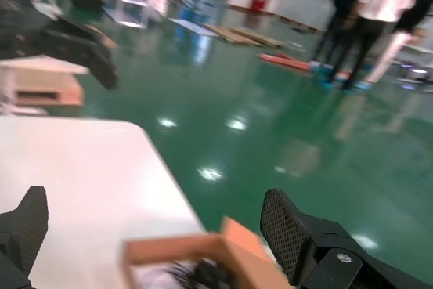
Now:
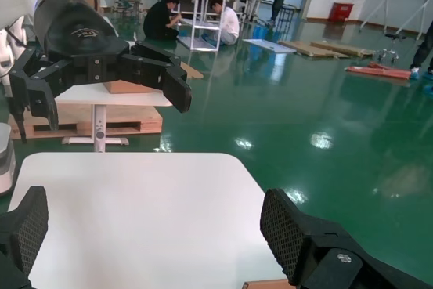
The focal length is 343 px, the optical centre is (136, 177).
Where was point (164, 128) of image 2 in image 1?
[86, 100]
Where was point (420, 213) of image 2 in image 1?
[308, 188]
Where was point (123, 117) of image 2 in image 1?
[39, 86]
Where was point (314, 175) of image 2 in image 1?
[224, 152]
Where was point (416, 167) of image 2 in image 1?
[309, 148]
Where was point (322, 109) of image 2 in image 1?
[236, 92]
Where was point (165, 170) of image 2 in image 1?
[65, 135]
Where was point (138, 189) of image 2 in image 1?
[34, 153]
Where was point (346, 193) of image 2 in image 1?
[250, 170]
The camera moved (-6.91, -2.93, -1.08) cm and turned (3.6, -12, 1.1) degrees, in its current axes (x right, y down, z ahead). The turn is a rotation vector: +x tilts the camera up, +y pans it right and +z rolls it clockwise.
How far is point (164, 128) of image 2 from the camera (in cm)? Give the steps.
In image 1: (86, 100)
Lens distortion: small
Corrected for the turn = (86, 100) rotated by (-3.6, 12, -1.1) degrees = (157, 123)
Disparity in x = 157 - 164 = -7 px, too small to triangulate
Depth by eye ≈ 288.4 cm
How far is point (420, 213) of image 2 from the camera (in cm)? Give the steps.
In image 1: (308, 188)
Lens distortion: too large to triangulate
Depth by eye ≈ 202.0 cm
